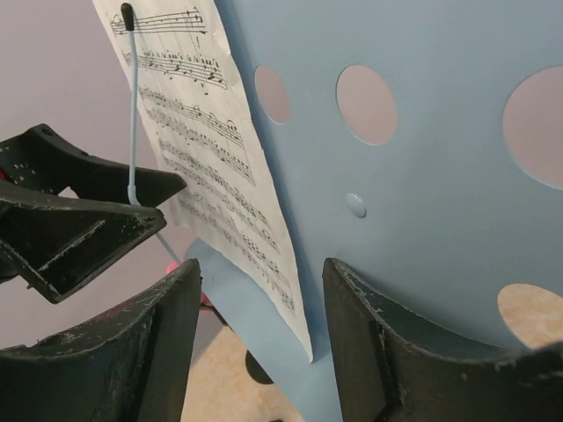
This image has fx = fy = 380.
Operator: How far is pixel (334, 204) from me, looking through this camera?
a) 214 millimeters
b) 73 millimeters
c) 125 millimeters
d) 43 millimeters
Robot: c) 125 millimeters
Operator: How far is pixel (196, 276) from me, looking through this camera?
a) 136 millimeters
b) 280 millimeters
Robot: a) 136 millimeters
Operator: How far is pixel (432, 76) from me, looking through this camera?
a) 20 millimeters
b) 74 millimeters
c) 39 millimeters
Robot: b) 74 millimeters
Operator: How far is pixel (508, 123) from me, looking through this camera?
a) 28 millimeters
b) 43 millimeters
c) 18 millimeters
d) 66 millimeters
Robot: d) 66 millimeters
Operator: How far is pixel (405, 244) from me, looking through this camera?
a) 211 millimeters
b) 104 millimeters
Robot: b) 104 millimeters
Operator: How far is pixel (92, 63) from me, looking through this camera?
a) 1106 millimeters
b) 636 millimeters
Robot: b) 636 millimeters
